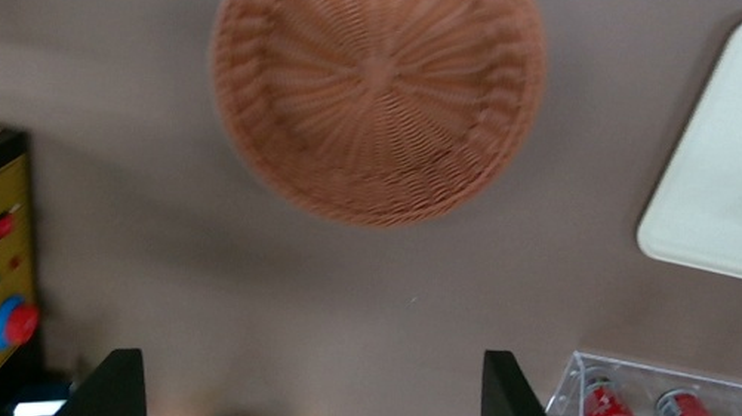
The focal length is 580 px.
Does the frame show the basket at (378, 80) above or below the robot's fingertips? above
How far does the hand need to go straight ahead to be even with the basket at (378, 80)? about 40.7 centimeters
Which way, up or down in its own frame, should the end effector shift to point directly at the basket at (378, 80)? up
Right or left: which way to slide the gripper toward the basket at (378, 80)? right
